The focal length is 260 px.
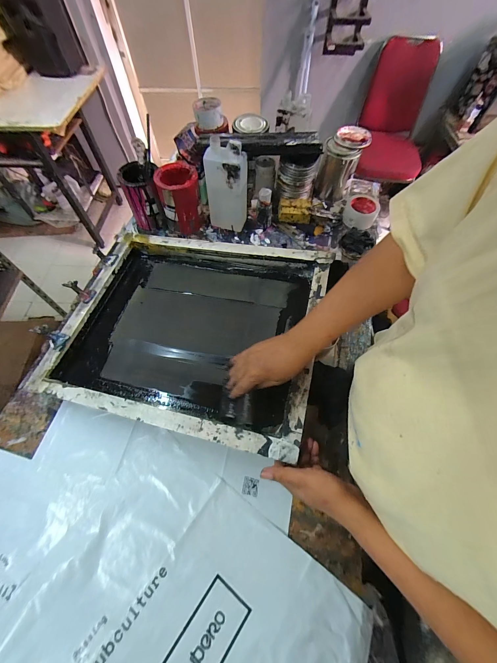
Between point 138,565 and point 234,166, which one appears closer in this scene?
point 138,565

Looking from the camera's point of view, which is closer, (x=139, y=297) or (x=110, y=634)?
(x=110, y=634)

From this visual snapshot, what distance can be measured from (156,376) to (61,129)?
1.433m

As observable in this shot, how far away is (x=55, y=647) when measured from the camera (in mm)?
384

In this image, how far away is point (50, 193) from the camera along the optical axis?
169.5 cm

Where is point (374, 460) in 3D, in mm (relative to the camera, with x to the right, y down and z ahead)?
(141, 145, 293)

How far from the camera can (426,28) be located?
1.494 m

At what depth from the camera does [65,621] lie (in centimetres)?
39.7

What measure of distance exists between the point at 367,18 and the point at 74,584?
96.43 inches

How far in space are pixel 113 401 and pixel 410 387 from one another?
0.485 m

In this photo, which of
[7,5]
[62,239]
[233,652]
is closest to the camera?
[233,652]

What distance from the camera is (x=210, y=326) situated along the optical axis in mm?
615

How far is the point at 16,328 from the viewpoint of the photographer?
4.842ft

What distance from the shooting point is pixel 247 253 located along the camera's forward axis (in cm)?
64.2

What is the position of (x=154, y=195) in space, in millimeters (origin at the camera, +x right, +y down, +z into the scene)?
(-253, -365, 702)

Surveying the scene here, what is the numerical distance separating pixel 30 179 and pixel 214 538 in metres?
2.252

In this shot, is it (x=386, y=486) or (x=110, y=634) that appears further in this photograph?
(x=110, y=634)

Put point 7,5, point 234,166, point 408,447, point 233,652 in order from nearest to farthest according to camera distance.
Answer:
1. point 408,447
2. point 233,652
3. point 234,166
4. point 7,5

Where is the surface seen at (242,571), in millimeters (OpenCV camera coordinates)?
(-10, 399, 434)

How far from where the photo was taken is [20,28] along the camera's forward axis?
1.282 meters

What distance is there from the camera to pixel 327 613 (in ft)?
1.335

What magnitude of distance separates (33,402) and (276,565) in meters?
0.576

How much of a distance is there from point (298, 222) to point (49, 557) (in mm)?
921
